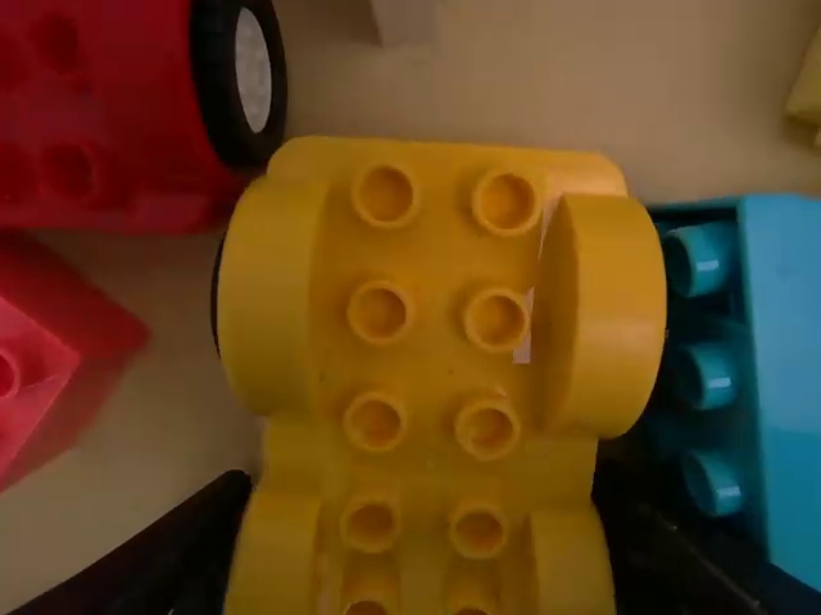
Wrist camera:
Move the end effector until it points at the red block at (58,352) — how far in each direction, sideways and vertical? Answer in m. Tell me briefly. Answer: You'd go 0.060 m left and 0.031 m up.
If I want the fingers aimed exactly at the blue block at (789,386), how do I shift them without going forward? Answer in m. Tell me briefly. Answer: Go 0.047 m right and 0.036 m up.
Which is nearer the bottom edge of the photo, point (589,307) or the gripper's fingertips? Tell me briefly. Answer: The gripper's fingertips are closer to the bottom edge than point (589,307).
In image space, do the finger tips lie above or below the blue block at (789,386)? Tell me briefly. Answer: The finger tips appear below the blue block at (789,386) in the photo.
